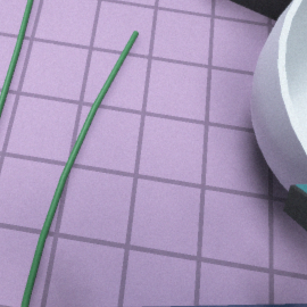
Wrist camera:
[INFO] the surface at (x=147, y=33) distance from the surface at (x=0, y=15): 10.6 cm
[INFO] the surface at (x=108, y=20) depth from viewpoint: 18.8 cm
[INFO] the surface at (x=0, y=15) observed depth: 16.8 cm
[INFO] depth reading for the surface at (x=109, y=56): 18.2 cm
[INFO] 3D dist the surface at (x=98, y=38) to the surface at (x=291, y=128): 13.2 cm
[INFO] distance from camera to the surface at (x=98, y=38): 18.3 cm
